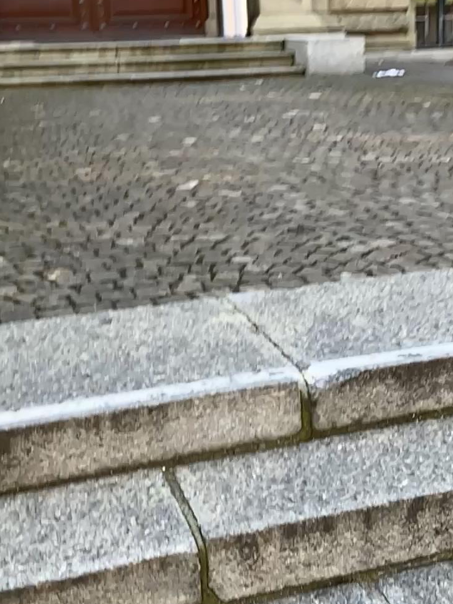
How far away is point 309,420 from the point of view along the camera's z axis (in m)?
2.21

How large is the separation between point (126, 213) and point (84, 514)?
218 cm

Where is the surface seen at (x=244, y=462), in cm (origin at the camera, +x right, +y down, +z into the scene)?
(4, 33, 209)

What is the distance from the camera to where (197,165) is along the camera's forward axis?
4903mm

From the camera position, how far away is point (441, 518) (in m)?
1.94

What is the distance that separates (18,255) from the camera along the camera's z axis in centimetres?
344

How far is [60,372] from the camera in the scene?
90.4 inches

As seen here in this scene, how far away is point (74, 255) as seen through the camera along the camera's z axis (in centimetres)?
340

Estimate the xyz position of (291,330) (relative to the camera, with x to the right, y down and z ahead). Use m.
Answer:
(0.16, 0.07, 2.48)

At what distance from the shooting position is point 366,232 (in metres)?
3.51

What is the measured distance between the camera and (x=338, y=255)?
3.23 meters

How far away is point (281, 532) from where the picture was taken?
1.87 m

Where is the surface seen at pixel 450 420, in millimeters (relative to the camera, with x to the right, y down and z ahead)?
(501, 264, 2210)
